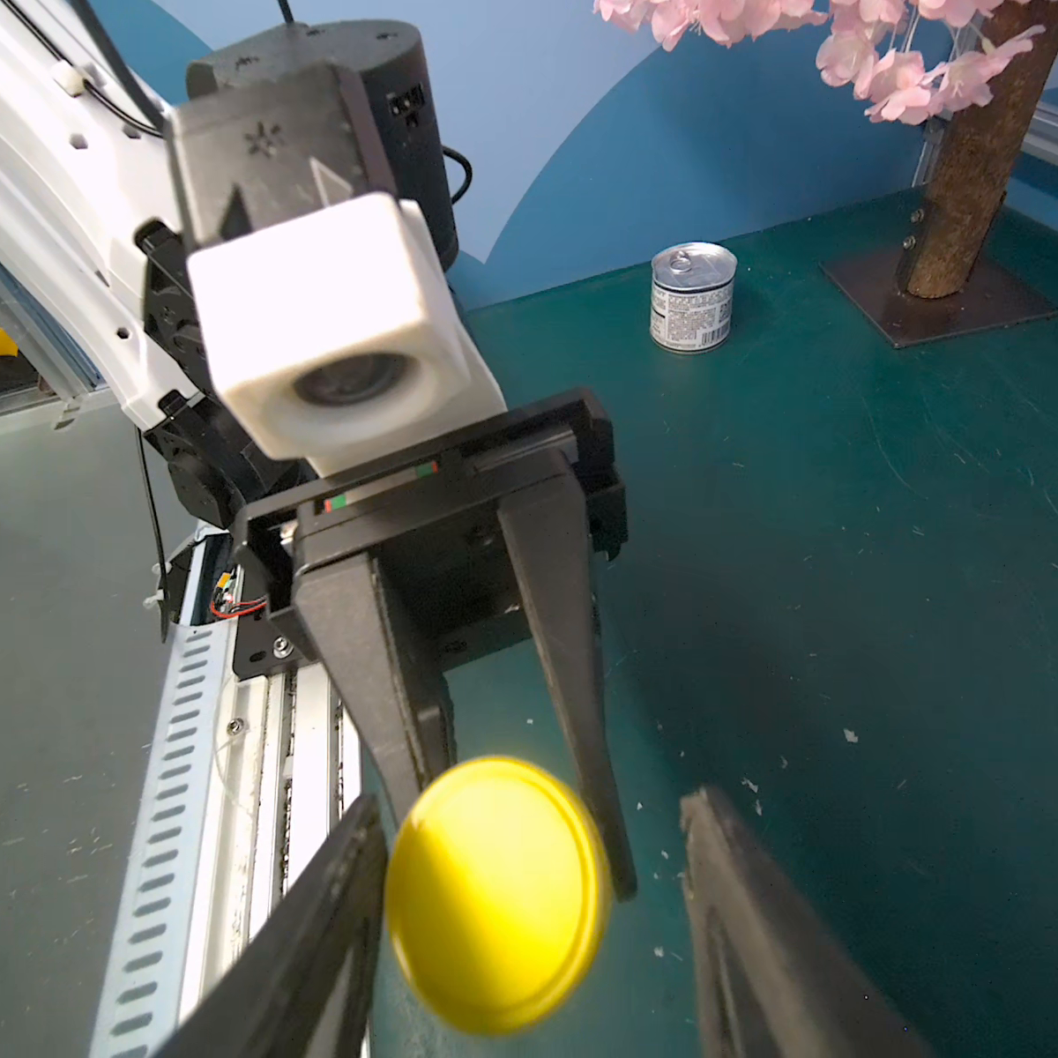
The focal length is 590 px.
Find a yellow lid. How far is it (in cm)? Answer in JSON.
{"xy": [495, 894], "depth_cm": 8.5}
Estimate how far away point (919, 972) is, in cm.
25.4
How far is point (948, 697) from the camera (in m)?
0.325
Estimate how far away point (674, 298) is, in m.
0.520
